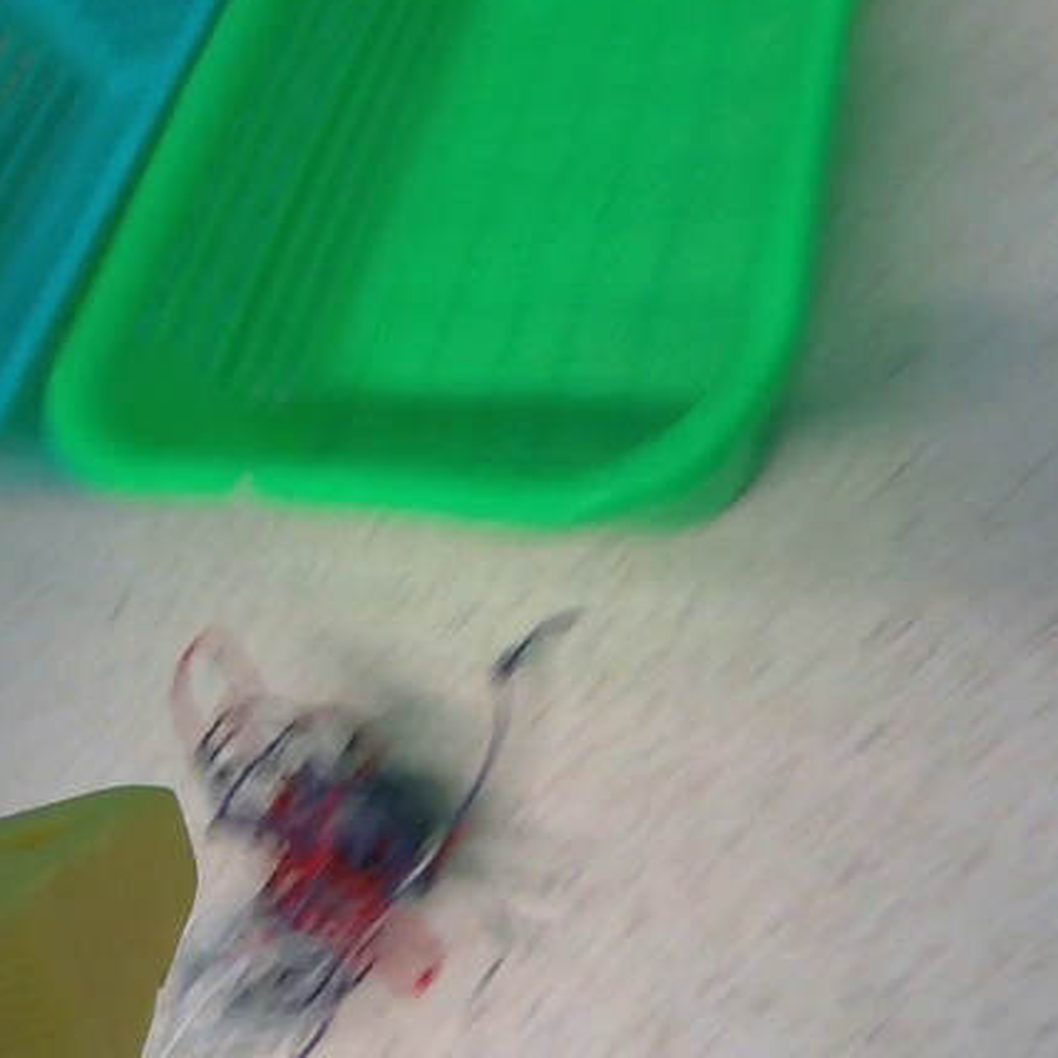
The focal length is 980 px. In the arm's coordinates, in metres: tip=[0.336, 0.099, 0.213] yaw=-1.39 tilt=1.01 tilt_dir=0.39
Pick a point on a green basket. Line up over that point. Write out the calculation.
Green basket: pixel (465, 239)
Going straight down, the gripper lands at: (900, 955)
Offset right in the image ≈ -0.150 m
Offset up in the image ≈ 0.287 m
Image right, in the arm's axes = (cos(yaw), sin(yaw)) = (cos(-1.39), sin(-1.39)) = (0.180, -0.984)
Image up, in the arm's axes = (-sin(yaw), cos(yaw)) = (0.984, 0.180)
Move = offset right * image right + offset up * image up = -0.150 * (0.180, -0.984) + 0.287 * (0.984, 0.180) = (0.255, 0.199) m
Goal = tip + move = (0.336, 0.099) + (0.255, 0.199) = (0.591, 0.298) m
Distance to move = sqrt(0.255^2 + 0.199^2) = 0.323 m
Lined up before the move (within 0.02 m)? 0.323 >= 0.02, so no
